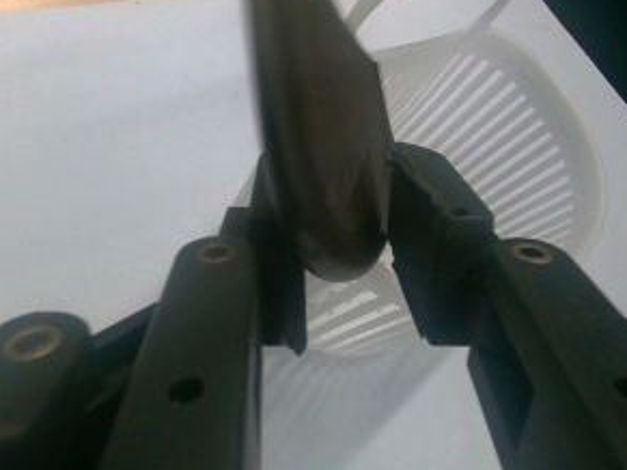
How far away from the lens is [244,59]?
10.09 inches

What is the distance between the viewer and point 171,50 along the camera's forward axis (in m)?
0.238

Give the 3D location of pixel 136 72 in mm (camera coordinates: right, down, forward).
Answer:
(-85, -79, 224)

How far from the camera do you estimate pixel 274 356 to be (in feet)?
0.636

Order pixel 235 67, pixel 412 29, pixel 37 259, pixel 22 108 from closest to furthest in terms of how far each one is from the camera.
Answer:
pixel 37 259 → pixel 22 108 → pixel 235 67 → pixel 412 29

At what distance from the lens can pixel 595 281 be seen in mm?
304

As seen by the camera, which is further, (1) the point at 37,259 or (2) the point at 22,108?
(2) the point at 22,108

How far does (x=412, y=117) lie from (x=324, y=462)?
159 mm

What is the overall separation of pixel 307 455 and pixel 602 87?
0.431 meters

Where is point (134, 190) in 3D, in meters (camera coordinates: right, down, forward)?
(-0.076, -0.019, 0.199)

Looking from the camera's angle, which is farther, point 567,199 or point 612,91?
point 612,91

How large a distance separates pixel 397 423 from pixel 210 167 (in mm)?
143

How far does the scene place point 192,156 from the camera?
0.218 m

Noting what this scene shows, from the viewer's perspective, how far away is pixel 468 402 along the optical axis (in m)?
0.224

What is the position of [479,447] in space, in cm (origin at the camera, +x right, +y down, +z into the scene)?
(7.7, 9.8, 21.6)

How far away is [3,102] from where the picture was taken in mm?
191

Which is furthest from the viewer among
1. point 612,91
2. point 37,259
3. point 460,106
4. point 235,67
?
point 612,91

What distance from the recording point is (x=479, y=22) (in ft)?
0.580

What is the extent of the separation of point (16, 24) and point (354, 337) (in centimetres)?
20.7

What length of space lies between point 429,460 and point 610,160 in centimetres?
30.6

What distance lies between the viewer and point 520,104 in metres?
0.203
